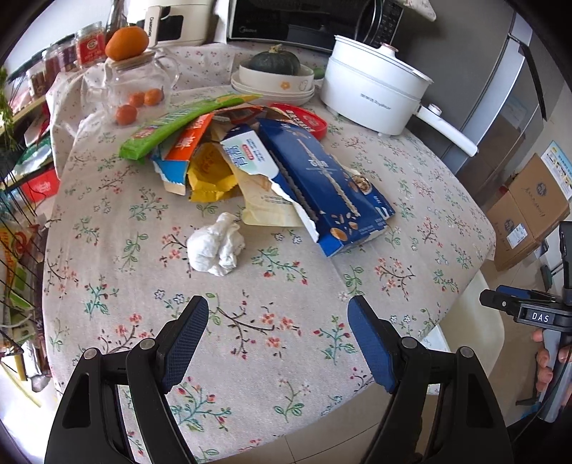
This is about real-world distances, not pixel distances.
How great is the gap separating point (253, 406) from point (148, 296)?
122 mm

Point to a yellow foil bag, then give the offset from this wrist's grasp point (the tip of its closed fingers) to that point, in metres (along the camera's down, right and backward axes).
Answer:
(211, 175), offset (-0.098, -0.066, -0.067)

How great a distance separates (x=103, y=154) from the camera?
0.767 ft

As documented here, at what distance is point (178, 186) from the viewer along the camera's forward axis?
18.6cm

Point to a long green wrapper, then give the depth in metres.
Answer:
(179, 125), 0.179 metres

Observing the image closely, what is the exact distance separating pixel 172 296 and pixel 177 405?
0.296 feet

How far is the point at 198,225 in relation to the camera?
203mm

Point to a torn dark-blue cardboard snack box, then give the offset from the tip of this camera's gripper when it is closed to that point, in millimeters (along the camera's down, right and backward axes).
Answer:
[322, 186], offset (-87, 40, -71)

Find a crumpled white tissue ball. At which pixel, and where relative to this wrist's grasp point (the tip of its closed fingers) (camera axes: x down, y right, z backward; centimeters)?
[216, 246], offset (-3.0, -4.8, -3.3)

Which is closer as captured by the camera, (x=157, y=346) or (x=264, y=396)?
(x=157, y=346)

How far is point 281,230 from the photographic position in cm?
21.7

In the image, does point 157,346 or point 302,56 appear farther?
point 302,56

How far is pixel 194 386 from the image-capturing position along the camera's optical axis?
0.128 meters

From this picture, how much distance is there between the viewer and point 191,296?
0.166m

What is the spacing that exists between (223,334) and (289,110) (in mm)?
369

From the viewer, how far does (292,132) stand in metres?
0.240

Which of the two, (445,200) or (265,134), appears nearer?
(265,134)

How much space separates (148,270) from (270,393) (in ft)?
0.473

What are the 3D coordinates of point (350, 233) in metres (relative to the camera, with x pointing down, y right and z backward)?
(-0.006, 0.061, -0.184)

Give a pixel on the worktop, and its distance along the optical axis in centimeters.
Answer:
(279, 343), 15.9 centimeters

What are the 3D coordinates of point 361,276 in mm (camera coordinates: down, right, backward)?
(35, 81, -205)

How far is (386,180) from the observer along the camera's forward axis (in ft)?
0.997
